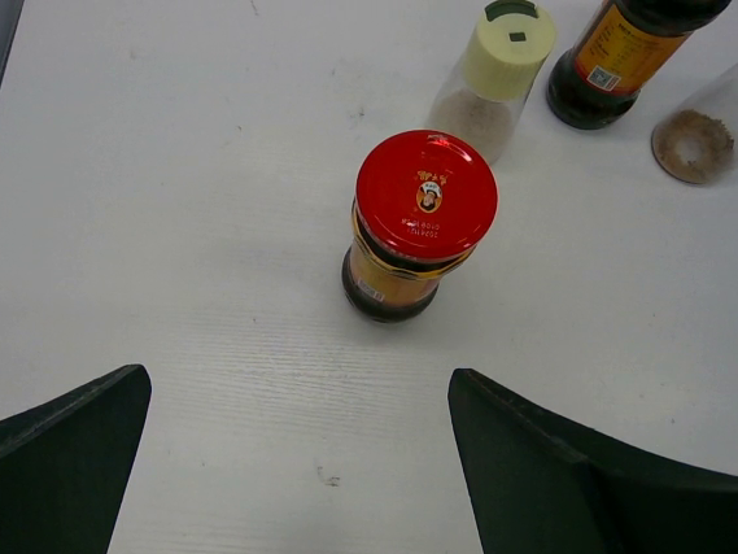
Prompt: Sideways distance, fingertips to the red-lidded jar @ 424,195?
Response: About 2.1 in right, I think.

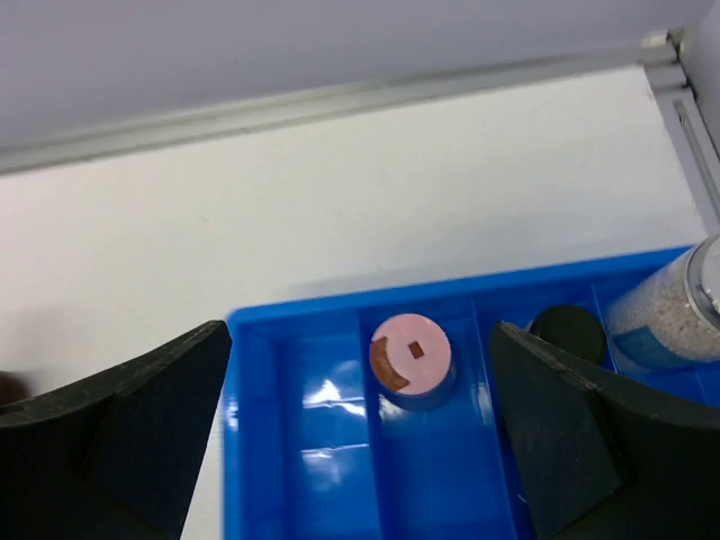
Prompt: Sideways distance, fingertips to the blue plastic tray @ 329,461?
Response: About 0.8 in left, I think.

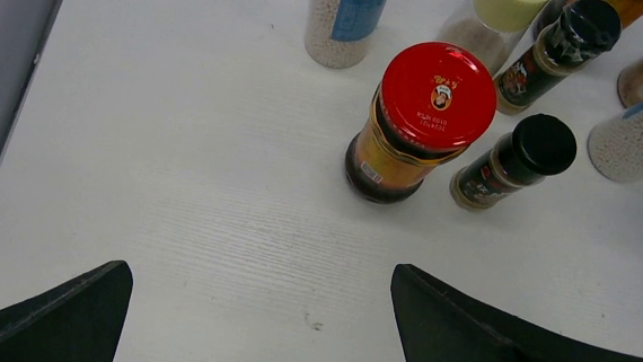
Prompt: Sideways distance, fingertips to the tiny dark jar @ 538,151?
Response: About 6.5 in right, I think.

